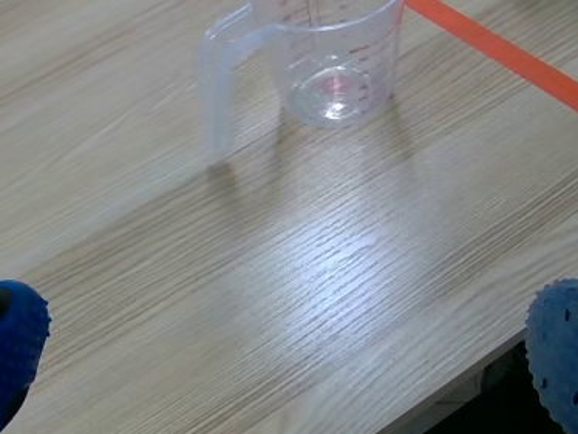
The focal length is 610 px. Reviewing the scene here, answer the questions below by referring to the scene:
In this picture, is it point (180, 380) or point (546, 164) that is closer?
point (180, 380)

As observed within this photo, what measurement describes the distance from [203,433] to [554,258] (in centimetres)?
20.2

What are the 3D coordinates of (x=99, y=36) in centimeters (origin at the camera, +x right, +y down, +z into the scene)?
(-15.7, -14.9, 50.9)

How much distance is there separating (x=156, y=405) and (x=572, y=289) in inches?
9.60

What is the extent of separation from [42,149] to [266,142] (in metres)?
0.16

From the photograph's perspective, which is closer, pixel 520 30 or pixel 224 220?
pixel 224 220

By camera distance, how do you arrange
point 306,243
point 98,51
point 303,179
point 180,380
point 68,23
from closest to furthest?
point 180,380
point 306,243
point 303,179
point 98,51
point 68,23

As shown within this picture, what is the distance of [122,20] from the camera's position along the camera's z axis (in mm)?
519

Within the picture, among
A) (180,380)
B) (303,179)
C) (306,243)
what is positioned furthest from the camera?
(303,179)

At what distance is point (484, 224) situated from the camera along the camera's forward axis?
34.5 cm

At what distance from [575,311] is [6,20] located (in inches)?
22.42

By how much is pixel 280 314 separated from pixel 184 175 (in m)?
0.12

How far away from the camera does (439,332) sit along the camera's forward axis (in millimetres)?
307

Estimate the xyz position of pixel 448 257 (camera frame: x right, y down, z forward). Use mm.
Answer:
(85, 22, 334)

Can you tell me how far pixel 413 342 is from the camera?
12.03 inches

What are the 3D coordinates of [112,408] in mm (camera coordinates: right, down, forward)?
(-91, 99, 300)

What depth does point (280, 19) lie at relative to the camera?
40.4 cm

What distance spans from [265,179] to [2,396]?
0.30 metres

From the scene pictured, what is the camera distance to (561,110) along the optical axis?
1.284ft

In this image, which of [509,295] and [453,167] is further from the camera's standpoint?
[453,167]

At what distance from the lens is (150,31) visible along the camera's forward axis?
1.648 ft

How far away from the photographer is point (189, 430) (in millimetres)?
288

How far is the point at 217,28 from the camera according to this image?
1.159ft
